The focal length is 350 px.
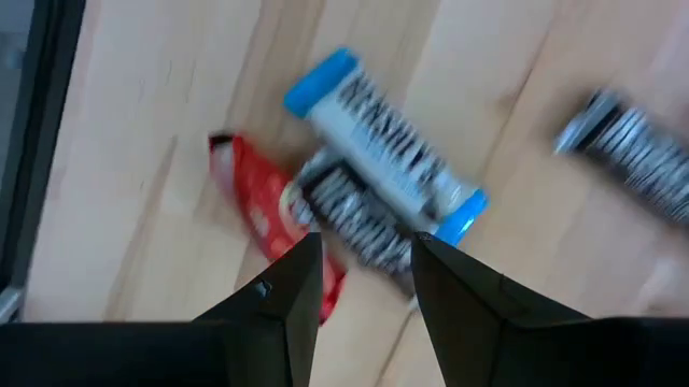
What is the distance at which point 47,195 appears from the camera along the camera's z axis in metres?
0.158

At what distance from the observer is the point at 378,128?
13.4 centimetres

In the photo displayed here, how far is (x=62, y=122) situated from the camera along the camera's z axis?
0.499 ft

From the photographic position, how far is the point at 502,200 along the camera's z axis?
0.151 meters

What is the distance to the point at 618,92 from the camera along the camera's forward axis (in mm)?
141

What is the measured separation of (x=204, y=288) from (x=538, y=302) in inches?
5.67

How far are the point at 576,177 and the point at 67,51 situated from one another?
222 mm

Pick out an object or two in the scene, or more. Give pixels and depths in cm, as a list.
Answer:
- blue-and-white bar (383,145): 13.4 cm
- dark bar (355,215): 13.9 cm
- red bar (269,215): 13.3 cm

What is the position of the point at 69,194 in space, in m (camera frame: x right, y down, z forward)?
(-0.124, 0.001, 0.158)

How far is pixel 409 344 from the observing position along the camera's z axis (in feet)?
0.539

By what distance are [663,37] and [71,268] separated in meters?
0.274

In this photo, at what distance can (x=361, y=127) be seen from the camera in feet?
0.439

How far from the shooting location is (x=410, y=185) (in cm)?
13.5

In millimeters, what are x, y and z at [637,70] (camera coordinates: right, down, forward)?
(119, -49, 140)

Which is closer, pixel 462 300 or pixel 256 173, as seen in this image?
pixel 462 300

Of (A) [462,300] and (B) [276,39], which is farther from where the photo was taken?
(B) [276,39]

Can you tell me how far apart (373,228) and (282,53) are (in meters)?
0.080
